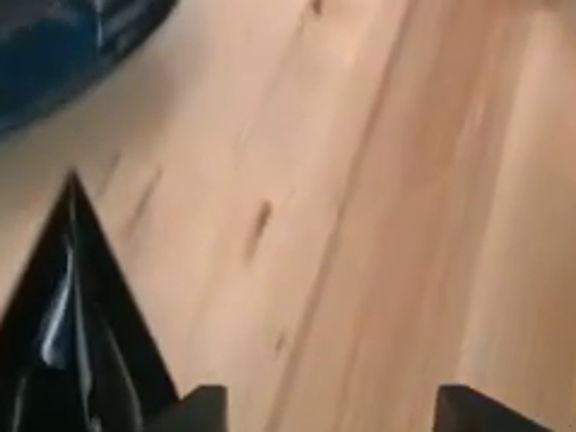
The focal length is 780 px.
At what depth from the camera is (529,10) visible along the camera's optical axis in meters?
0.23

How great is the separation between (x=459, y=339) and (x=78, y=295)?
0.266 feet

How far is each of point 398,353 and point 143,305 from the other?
55 mm

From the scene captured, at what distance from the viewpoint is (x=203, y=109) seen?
0.19m

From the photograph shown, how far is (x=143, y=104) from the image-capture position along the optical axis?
0.631 feet

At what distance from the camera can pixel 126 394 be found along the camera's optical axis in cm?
14.6

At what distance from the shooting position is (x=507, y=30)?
0.23 m

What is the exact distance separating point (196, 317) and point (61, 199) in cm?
4.0

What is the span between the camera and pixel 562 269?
18.3cm

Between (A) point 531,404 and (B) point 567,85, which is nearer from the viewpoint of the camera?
(A) point 531,404

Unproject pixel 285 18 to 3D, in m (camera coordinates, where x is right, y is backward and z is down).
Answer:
(-0.001, -0.216, -0.053)

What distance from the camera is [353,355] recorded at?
163 millimetres

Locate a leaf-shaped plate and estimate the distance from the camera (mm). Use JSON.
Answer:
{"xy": [56, 392], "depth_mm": 142}

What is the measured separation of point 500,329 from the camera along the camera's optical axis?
0.564 feet

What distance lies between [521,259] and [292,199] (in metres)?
0.06

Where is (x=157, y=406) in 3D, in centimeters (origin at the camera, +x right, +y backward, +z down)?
(-2.5, -14.8, 3.7)

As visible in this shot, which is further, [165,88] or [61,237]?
[165,88]
